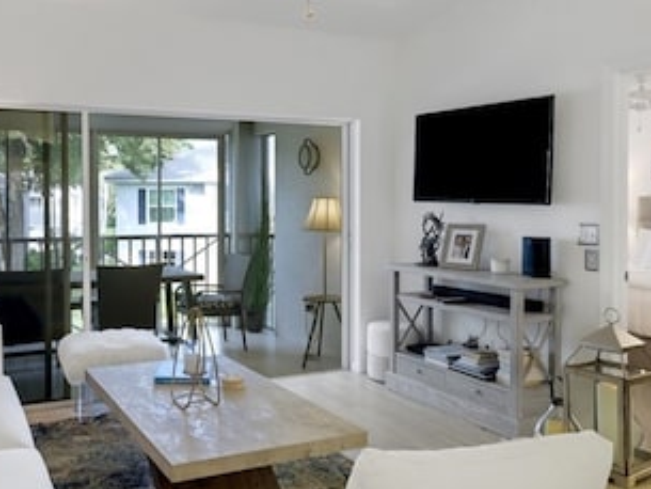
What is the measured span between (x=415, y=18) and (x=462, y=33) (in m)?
0.39

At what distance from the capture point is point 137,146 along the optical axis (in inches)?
231

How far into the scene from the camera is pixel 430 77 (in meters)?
5.05

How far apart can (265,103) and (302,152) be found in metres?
1.45

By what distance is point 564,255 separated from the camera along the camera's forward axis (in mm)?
4268

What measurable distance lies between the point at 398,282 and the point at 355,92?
4.89ft

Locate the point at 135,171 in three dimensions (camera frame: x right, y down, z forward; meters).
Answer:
(-1.76, -0.67, 5.85)

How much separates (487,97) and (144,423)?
328cm

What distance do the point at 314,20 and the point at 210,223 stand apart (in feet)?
7.97

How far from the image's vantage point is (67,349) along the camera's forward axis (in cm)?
357

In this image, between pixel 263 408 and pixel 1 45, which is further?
pixel 1 45

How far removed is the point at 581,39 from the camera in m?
4.10

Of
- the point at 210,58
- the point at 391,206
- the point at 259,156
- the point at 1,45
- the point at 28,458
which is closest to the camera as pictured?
the point at 28,458

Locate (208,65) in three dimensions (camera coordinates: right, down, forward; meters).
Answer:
(-0.83, -1.24, 4.50)

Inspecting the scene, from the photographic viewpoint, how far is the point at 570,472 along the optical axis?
1229 millimetres

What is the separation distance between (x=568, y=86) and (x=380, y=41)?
63.5 inches

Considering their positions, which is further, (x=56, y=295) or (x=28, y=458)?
(x=56, y=295)

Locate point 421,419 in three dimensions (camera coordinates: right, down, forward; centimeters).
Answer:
(55, 108, 424)

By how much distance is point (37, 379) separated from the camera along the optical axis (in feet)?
13.4

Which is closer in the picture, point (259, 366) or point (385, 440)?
point (385, 440)

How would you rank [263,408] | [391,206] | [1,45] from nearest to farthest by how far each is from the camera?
[263,408], [1,45], [391,206]

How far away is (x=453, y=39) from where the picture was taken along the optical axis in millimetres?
4860

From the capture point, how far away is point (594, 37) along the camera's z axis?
13.2 feet
